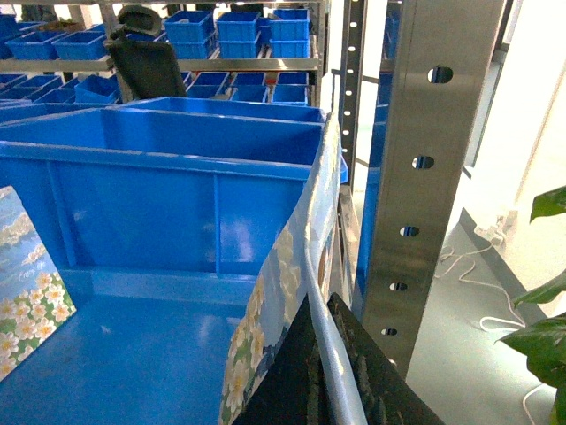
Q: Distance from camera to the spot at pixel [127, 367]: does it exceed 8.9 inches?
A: yep
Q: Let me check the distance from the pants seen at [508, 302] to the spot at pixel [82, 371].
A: not visible
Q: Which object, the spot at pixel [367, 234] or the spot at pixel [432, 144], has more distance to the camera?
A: the spot at pixel [367, 234]
